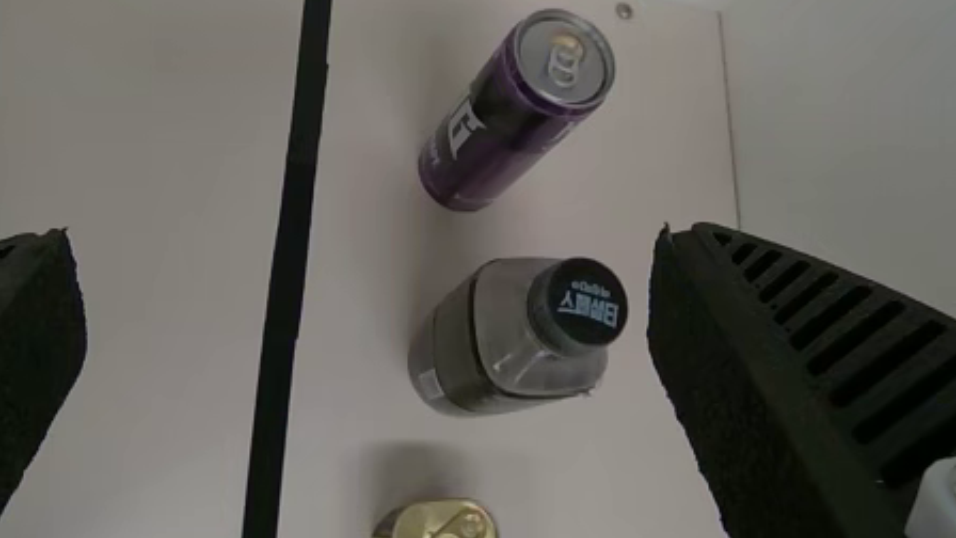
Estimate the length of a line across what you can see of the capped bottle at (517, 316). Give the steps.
Physical span ≈ 7.0 cm
Edge pixels: (517, 259), (517, 408)
Span in pixels = 408 - 259 = 149 px
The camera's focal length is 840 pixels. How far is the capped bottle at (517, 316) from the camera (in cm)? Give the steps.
Depth = focal length · physical span / span in pixels = 840 · 7.0 / 149 = 39.5 cm
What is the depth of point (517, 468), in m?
0.486
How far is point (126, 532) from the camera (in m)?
0.414
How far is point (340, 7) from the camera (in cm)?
55.6
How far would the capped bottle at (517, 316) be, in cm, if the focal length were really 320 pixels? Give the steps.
Depth = focal length · physical span / span in pixels = 320 · 7.0 / 149 = 15.0 cm
